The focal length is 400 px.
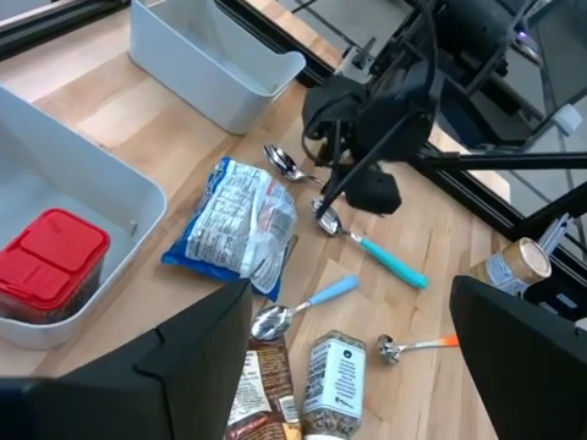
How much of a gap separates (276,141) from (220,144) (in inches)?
3.47

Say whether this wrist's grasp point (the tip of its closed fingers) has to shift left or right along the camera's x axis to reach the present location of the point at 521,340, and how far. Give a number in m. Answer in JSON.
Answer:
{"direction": "right", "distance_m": 0.027}

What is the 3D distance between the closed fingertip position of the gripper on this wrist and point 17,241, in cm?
24.2

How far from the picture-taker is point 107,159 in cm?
32.3

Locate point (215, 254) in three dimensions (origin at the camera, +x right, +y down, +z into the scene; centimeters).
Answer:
(-7.2, 3.3, 37.5)

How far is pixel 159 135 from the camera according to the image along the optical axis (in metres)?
0.466

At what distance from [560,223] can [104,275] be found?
2.230ft

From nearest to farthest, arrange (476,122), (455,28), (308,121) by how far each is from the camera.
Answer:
(455,28)
(308,121)
(476,122)

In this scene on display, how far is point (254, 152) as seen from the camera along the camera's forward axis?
0.522 metres

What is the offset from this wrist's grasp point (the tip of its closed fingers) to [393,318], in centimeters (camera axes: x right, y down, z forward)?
(10.7, 10.1, 37.1)

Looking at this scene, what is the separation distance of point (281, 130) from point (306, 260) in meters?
0.208

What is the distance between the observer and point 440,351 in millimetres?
487

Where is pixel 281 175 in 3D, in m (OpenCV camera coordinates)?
(-0.014, -0.058, 0.521)

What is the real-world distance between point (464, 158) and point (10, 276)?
2.061 feet

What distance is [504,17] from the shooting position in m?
0.323

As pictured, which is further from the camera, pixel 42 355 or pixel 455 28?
pixel 455 28

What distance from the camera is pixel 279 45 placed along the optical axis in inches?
26.48

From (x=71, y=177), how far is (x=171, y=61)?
8.03 inches

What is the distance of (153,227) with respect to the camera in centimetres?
31.2

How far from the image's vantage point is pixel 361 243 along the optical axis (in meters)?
0.515

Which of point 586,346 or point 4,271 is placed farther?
point 4,271

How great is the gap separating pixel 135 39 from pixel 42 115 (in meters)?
0.211

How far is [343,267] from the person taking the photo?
1.597ft

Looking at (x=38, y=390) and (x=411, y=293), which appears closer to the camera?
(x=38, y=390)

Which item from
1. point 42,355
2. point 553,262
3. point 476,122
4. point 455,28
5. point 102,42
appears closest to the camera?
point 42,355

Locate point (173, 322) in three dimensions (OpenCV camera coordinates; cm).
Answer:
(-2.4, 2.0, 7.9)

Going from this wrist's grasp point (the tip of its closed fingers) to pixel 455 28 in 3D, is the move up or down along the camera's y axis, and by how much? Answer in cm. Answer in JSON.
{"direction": "up", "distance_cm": 18.3}
